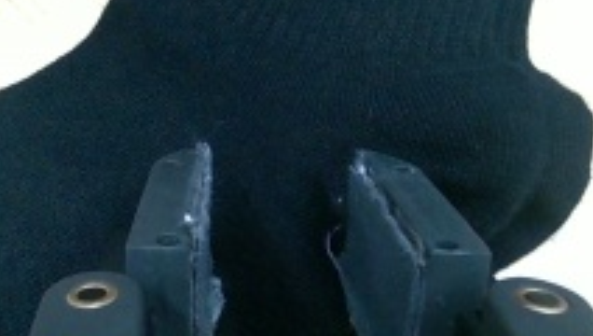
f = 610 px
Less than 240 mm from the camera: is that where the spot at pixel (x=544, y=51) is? Yes.
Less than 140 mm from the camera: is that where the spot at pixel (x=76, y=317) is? Yes.
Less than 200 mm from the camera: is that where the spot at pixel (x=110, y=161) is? Yes.
